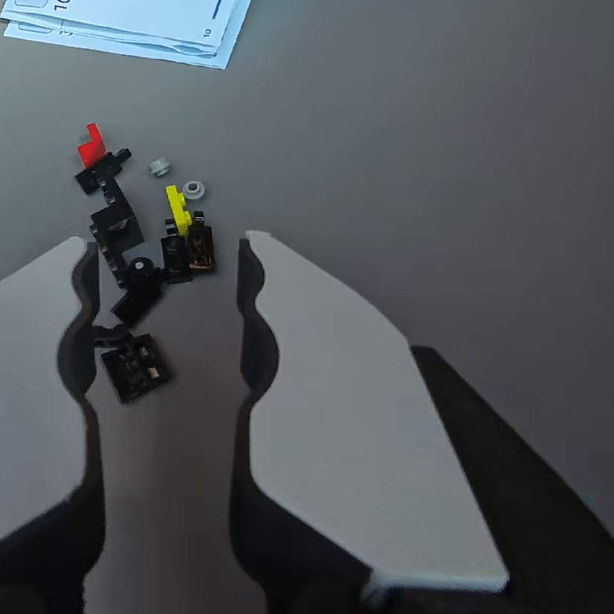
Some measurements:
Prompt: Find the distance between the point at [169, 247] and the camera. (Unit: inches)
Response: 7.4

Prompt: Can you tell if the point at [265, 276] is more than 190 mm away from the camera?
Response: No.

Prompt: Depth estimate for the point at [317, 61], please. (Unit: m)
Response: 0.234

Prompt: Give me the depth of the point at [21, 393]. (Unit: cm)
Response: 7.7

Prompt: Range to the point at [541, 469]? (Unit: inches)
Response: 3.3

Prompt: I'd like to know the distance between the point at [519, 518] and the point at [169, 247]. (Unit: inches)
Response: 5.5

